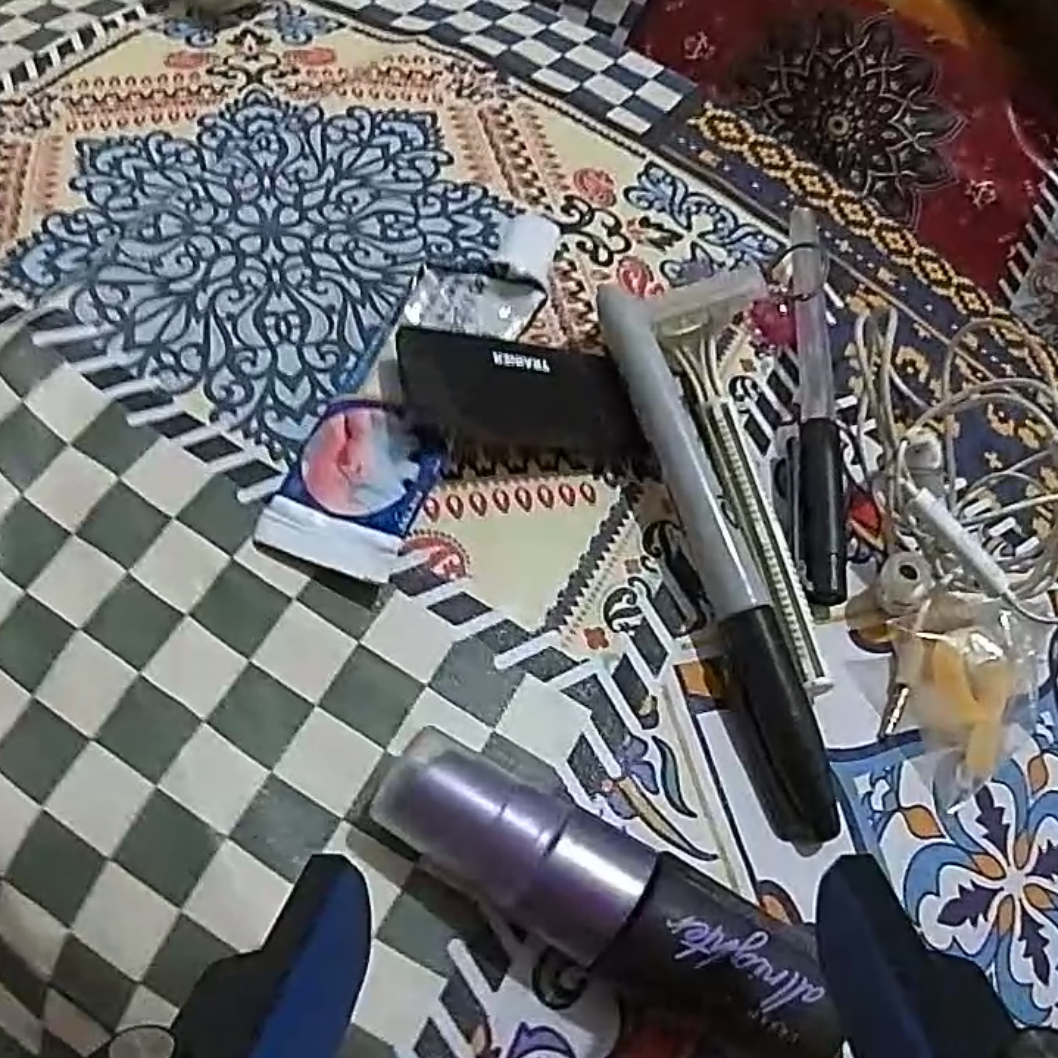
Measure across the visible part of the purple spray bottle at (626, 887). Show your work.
Actual size ≈ 2.2 cm
Edges: (583, 962), (650, 846)
Size in the image = √((650 - 583)² + (962 - 846)²) = 134 px
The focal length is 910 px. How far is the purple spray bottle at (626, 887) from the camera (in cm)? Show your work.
Distance from the camera = focal length · actual size / size in the image = 910 · 2.2 / 134 = 14.9 cm
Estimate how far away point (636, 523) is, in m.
0.194
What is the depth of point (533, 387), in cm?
18.5
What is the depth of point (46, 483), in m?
0.149
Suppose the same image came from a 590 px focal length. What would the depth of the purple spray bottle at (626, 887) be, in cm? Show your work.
Distance from the camera = focal length · actual size / size in the image = 590 · 2.2 / 134 = 9.7 cm
